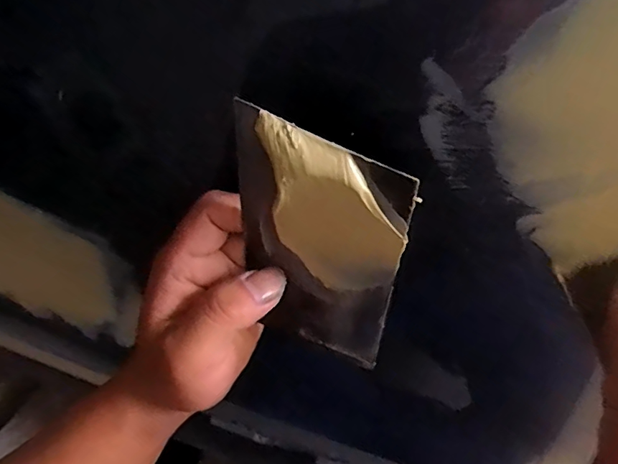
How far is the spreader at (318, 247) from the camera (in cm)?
21.7
